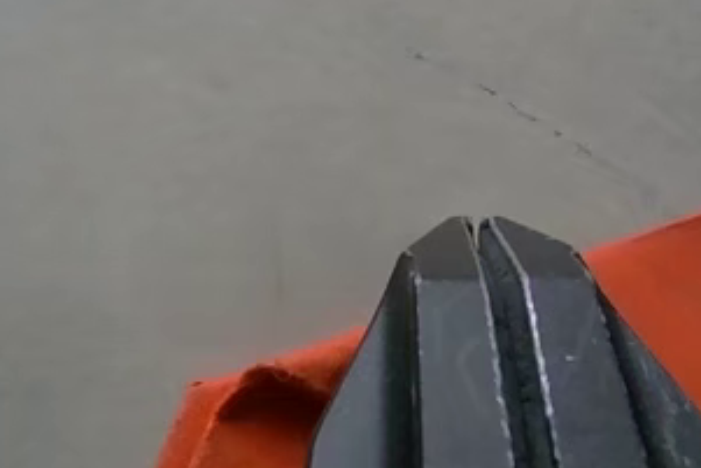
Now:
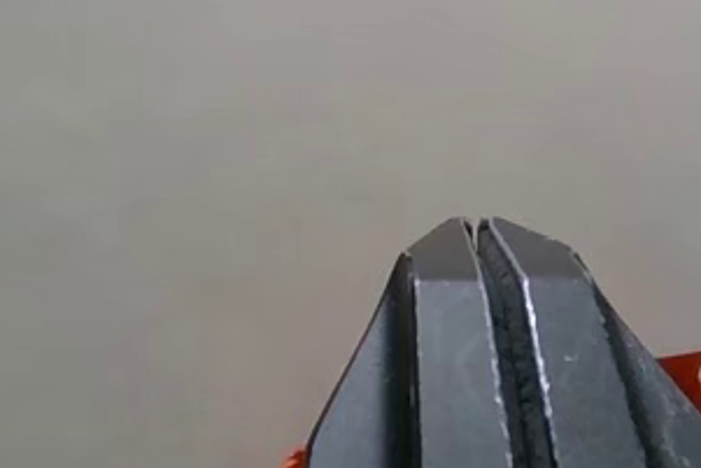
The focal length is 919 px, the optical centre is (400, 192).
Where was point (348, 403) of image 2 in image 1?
on the gripper
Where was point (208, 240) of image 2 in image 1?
out of view
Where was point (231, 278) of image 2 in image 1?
[131, 19]
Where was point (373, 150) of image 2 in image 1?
out of view
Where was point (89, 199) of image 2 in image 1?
out of view
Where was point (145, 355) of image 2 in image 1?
out of view
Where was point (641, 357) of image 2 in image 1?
on the gripper
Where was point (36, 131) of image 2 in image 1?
out of view
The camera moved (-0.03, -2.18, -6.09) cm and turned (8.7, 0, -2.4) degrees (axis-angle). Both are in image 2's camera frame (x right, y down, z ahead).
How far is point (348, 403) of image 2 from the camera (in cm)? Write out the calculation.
Same point in image 1: it moves with the camera, so can't triangulate
Depth ~ 6.8 cm
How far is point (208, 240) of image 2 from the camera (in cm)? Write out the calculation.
Same point in image 1: out of view, so can't triangulate
Depth ~ 18.0 cm
